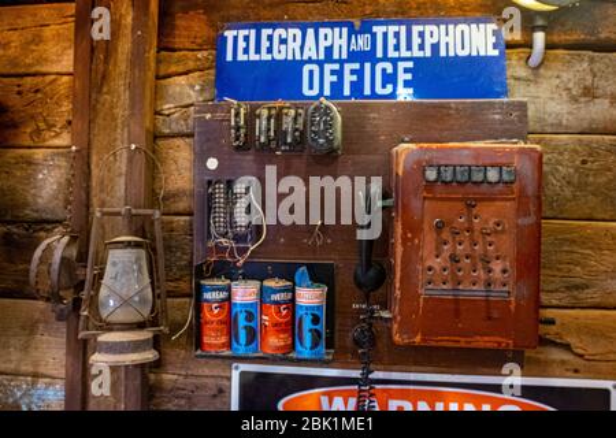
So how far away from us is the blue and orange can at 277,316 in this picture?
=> 1.36 metres
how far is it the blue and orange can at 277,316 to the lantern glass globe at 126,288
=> 0.31 metres
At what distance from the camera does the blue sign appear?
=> 1.44 metres
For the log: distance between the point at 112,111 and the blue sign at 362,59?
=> 0.57 metres
